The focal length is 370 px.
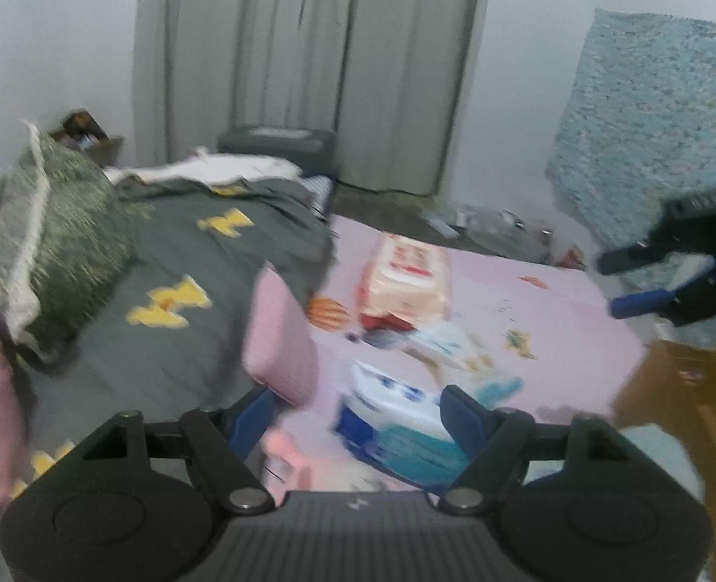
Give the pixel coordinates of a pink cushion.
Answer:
(282, 334)

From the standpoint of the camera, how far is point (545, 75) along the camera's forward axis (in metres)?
1.554

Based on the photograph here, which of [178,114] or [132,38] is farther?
[178,114]

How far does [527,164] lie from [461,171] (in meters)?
0.401

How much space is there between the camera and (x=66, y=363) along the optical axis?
267mm

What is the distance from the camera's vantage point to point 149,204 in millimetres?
596

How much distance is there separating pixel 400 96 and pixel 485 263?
172.5cm

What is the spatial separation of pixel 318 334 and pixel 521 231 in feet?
5.448

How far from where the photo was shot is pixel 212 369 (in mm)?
277

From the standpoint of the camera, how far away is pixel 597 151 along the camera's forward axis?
1.374 m

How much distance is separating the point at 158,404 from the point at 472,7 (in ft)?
7.695

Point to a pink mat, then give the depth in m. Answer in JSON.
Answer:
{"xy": [524, 285], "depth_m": 0.603}

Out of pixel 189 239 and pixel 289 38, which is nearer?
pixel 189 239

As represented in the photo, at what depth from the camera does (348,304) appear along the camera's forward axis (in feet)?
1.552

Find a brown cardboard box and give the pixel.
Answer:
(685,403)

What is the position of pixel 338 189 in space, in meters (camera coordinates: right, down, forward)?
(-0.124, -0.641, 2.237)

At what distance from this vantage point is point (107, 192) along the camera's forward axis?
44.6cm

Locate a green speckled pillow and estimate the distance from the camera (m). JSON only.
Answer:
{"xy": [55, 242], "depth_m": 0.289}

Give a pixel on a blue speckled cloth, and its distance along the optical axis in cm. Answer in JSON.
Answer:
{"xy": [647, 119], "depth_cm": 102.1}

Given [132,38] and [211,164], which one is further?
[132,38]

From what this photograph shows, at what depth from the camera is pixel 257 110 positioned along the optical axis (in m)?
2.073

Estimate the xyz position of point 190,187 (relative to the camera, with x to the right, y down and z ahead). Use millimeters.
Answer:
(-307, -193, 605)
